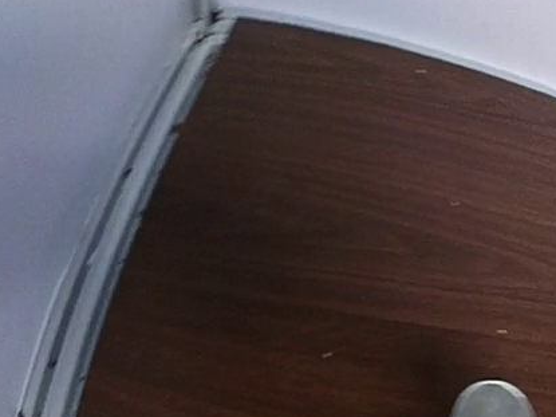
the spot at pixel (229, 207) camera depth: 33.4 cm
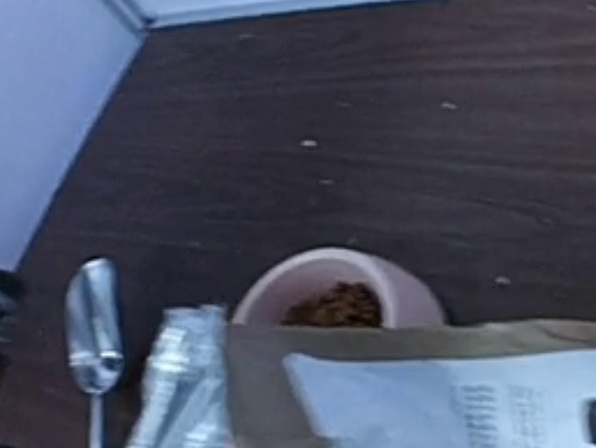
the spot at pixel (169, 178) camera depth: 76.6 cm
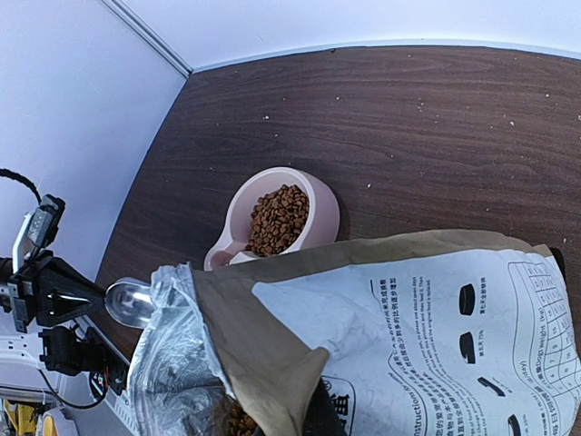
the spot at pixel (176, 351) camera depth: 10.9 cm
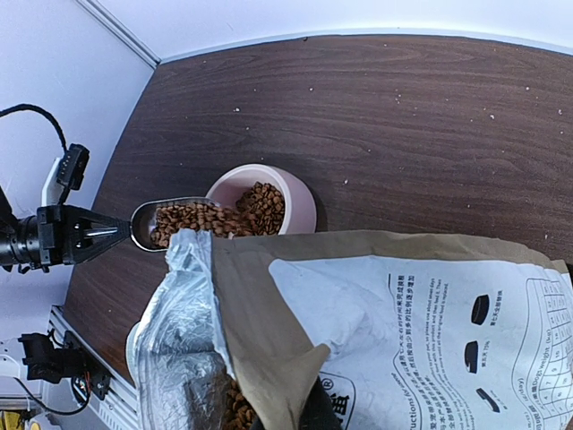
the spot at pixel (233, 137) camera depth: 49.6 cm
